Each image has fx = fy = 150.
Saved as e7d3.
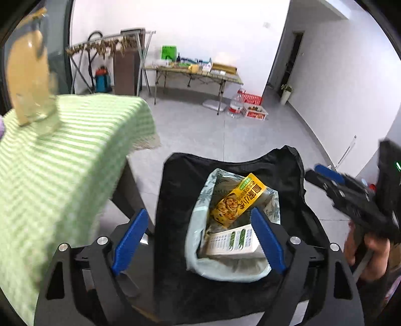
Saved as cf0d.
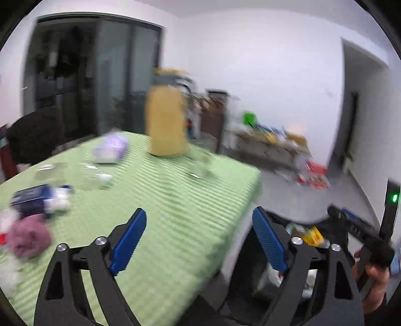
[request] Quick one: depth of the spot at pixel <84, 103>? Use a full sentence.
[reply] Looking through the camera, the spot at pixel <84, 103> is about 2.39 m away.
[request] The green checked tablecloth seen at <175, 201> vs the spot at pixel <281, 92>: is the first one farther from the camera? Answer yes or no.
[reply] No.
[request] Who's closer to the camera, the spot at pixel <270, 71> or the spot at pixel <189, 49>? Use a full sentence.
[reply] Between the spot at pixel <270, 71> and the spot at pixel <189, 49>, the one that comes first in depth is the spot at pixel <270, 71>.
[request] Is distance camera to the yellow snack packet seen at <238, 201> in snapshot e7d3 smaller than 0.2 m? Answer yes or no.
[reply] No.
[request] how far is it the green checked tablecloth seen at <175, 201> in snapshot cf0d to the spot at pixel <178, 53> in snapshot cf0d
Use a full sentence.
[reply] The Euclidean distance from the green checked tablecloth seen at <175, 201> in snapshot cf0d to the spot at pixel <178, 53> in snapshot cf0d measures 3.11 m.
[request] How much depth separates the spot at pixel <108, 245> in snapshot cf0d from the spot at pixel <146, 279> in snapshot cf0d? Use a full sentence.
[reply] From the camera, the spot at pixel <146, 279> in snapshot cf0d is more distant than the spot at pixel <108, 245> in snapshot cf0d by 0.10 m.
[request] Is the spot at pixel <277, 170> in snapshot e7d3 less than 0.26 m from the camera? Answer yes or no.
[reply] No.
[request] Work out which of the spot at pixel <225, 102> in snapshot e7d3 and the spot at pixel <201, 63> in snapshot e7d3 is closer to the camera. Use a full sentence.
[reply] For the spot at pixel <225, 102> in snapshot e7d3 versus the spot at pixel <201, 63> in snapshot e7d3, closer to the camera is the spot at pixel <201, 63> in snapshot e7d3.
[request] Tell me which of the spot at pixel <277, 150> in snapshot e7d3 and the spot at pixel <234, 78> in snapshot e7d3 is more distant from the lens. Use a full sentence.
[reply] Comparing the spot at pixel <234, 78> in snapshot e7d3 and the spot at pixel <277, 150> in snapshot e7d3, the more distant object is the spot at pixel <234, 78> in snapshot e7d3.
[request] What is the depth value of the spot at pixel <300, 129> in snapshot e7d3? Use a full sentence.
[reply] Measured from the camera, the spot at pixel <300, 129> in snapshot e7d3 is 2.07 m away.
